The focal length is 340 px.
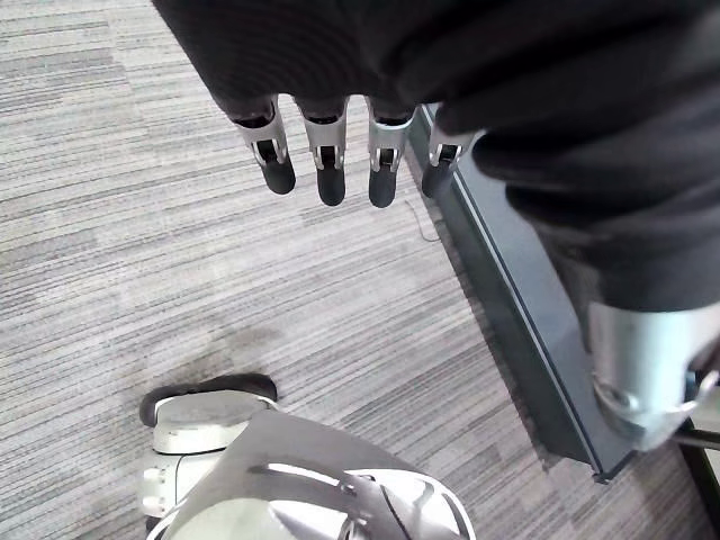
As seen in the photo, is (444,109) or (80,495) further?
(80,495)

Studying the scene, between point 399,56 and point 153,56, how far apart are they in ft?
2.398

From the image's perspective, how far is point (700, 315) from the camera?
0.280 feet

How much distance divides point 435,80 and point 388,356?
569 millimetres

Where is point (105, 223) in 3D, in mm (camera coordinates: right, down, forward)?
(-399, -85, 515)

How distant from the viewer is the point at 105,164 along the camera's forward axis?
0.530m

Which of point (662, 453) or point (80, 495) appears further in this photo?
point (662, 453)

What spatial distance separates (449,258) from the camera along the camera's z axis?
686mm

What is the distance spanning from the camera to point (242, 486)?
188 mm

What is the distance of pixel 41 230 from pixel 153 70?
0.318 m

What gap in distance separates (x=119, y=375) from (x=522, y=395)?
2.220ft

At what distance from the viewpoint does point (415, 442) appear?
1.915ft

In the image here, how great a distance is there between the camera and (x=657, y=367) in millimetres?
100

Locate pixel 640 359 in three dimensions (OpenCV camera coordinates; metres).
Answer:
(0.079, 0.023, 0.101)

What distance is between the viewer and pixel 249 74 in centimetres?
7.8

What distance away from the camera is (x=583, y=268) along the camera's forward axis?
79 mm

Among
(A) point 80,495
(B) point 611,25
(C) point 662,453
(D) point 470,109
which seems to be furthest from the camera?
(C) point 662,453
